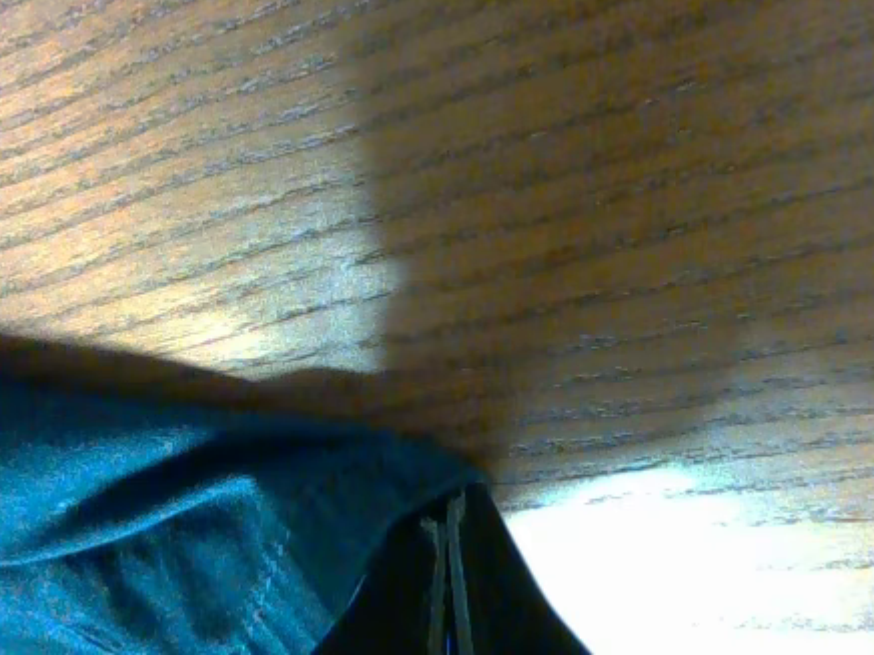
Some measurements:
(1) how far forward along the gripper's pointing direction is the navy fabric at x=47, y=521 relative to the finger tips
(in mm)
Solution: Estimated 13 millimeters.
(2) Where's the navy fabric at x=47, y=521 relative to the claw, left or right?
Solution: Looks like left.
